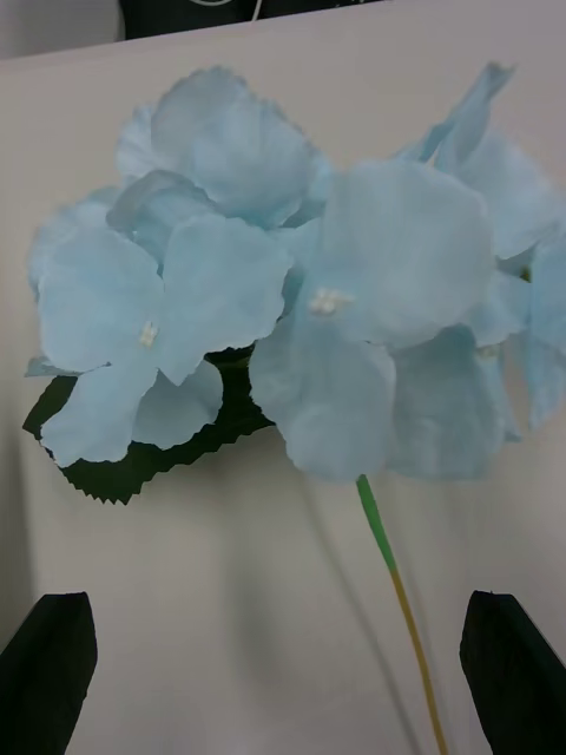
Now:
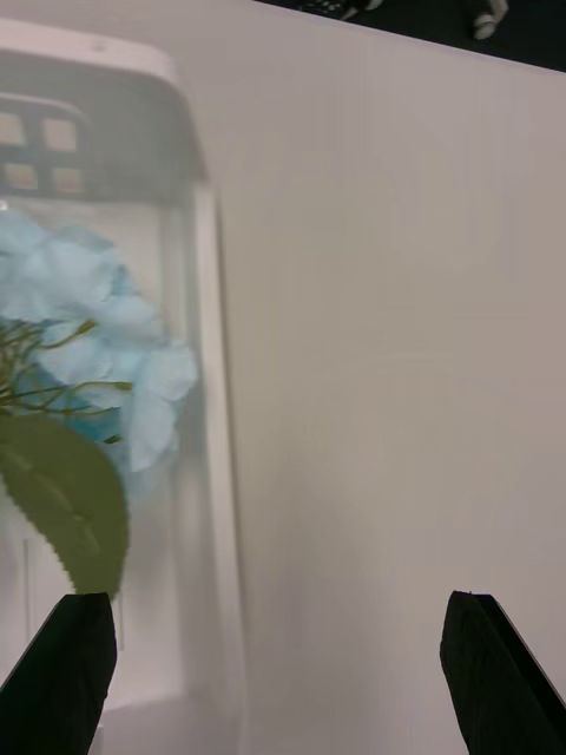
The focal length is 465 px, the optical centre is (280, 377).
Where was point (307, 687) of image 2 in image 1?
out of view
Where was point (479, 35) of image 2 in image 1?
out of view
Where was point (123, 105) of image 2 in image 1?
out of view
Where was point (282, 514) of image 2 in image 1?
out of view
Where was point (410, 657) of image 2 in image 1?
out of view
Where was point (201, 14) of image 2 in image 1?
out of view
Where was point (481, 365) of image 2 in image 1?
out of view
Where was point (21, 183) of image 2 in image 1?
out of view
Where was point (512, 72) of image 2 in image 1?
out of view
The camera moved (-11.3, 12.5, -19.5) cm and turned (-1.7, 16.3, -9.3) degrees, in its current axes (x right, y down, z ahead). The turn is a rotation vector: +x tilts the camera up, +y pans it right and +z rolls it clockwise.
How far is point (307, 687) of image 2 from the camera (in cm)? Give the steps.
Same point in image 1: out of view, so can't triangulate
Estimated depth ≈ 32.4 cm
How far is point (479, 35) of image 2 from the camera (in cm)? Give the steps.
Same point in image 1: out of view, so can't triangulate
Estimated depth ≈ 152.1 cm
